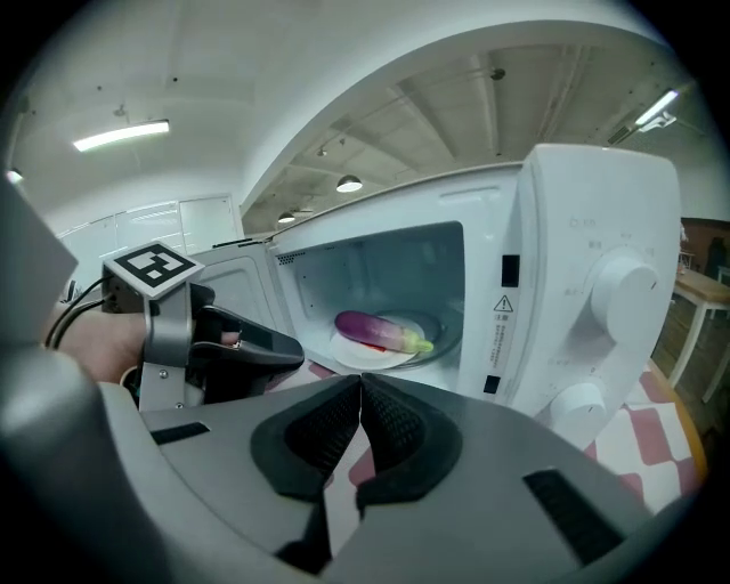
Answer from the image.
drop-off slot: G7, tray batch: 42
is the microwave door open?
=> Yes, the microwave door is open.
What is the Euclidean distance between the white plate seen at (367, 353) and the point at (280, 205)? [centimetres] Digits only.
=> 637.5
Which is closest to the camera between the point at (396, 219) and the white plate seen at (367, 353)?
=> point at (396, 219)
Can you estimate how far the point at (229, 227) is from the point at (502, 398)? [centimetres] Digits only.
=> 379.0
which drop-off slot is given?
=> Slot G7
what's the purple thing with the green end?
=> It's an eggplant, possibly a toy one.
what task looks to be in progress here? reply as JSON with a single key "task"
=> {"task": "putting an eggplant on a plate into a microwave or taking it out"}
